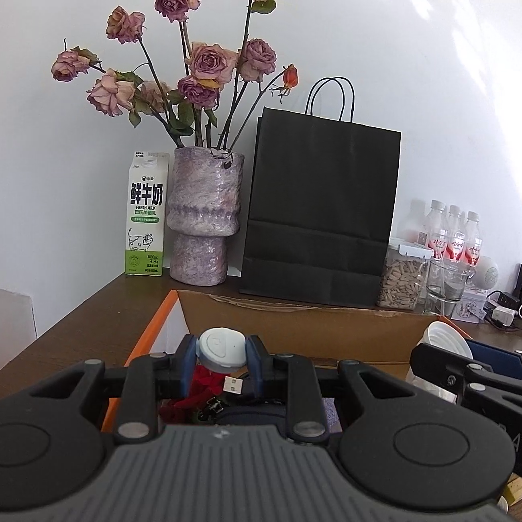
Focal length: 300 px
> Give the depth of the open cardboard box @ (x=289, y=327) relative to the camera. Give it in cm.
31.3 cm
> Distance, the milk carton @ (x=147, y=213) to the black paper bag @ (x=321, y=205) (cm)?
30.7 cm
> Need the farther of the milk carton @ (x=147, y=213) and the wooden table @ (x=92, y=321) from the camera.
the milk carton
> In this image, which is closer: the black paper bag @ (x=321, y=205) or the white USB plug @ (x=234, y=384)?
the white USB plug
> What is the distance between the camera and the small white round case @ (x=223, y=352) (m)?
0.139 m
